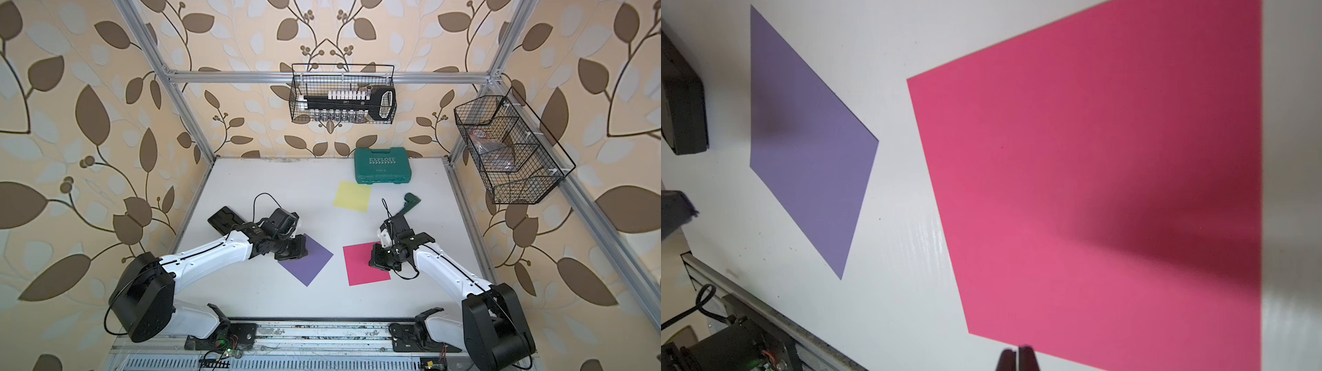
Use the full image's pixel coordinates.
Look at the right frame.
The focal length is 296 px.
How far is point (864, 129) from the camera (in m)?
0.180
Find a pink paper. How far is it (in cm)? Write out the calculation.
Position in the image: (1112, 195)
Opposite edges: (930, 177), (1261, 178)
Size in the image = √((1261 - 930)² + (178 - 177)²) = 331 px
Physical size ≈ 14.1 cm
Depth = focal length · physical size / size in the image = 296 · 14.1 / 331 = 12.6 cm
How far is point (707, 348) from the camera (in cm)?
37.7
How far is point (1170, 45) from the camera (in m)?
0.095
